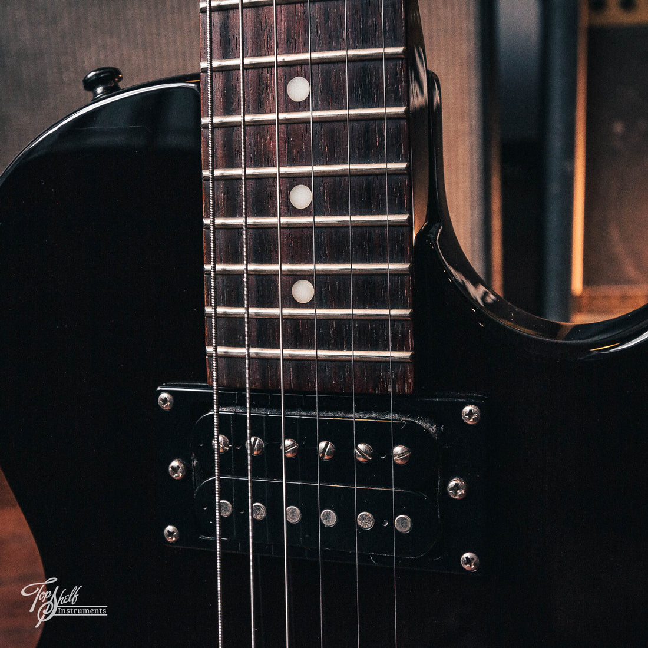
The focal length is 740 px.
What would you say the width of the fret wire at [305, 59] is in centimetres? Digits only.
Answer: 0.3
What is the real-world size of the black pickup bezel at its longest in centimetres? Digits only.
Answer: 8.8
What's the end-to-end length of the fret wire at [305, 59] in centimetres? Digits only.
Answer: 5.5
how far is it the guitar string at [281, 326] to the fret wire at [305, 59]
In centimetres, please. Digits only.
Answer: 7.3
